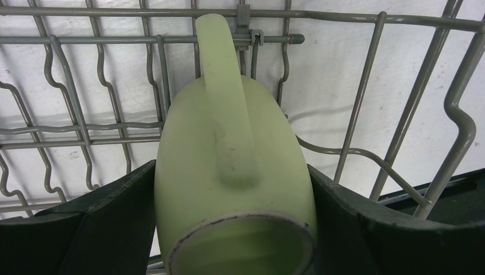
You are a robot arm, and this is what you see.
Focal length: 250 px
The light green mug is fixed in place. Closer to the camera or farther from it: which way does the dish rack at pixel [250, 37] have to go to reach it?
closer
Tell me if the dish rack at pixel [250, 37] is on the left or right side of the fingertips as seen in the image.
right
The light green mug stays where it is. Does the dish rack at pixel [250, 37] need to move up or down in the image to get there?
down
